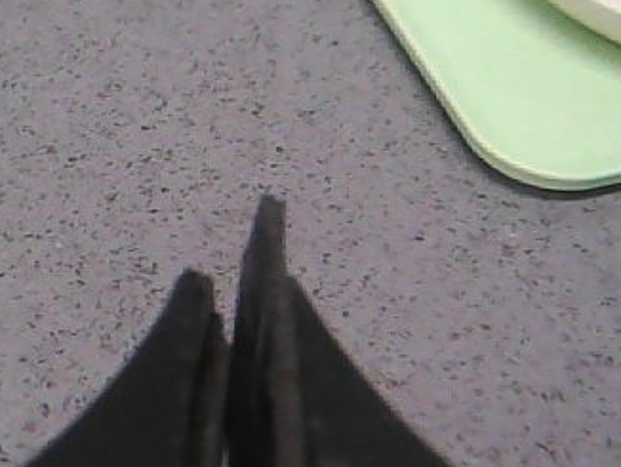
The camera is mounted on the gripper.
camera-to-point (75, 397) distance (centimeters) = 28
point (549, 136) or point (469, 397) in front = point (469, 397)
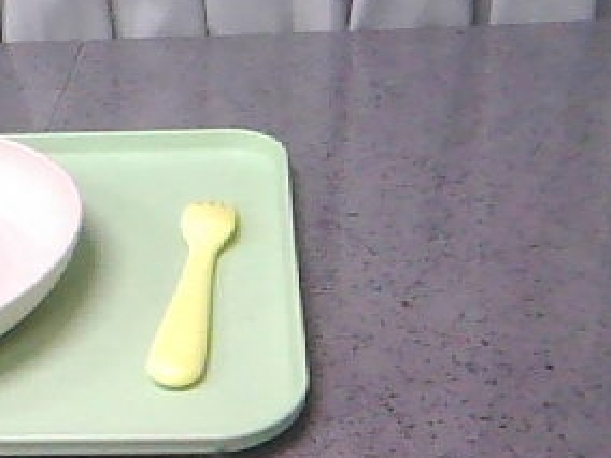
camera-to-point (491, 104) distance (centimeters) = 66
point (82, 127) or point (222, 407) in front = point (222, 407)
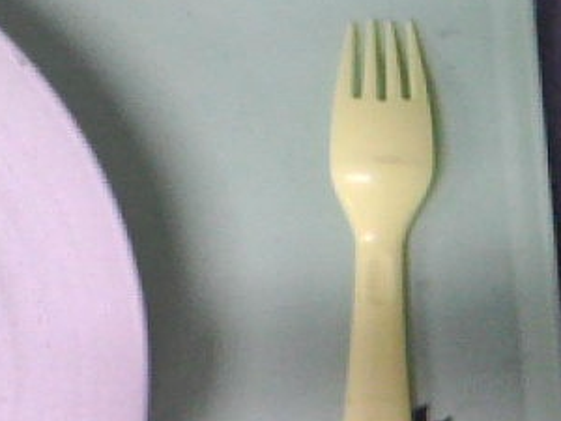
camera-to-point (513, 283) distance (centimeters) = 22
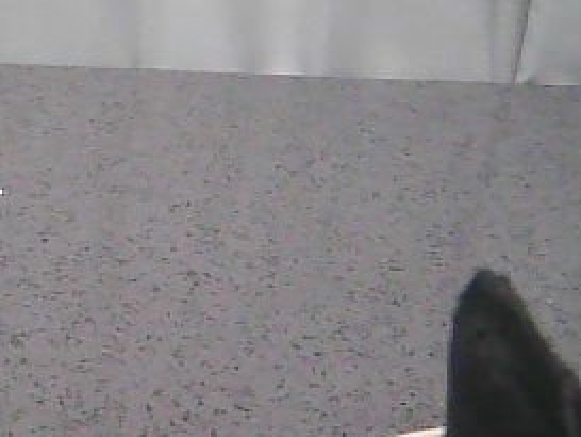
camera-to-point (216, 284) distance (centimeters) = 51
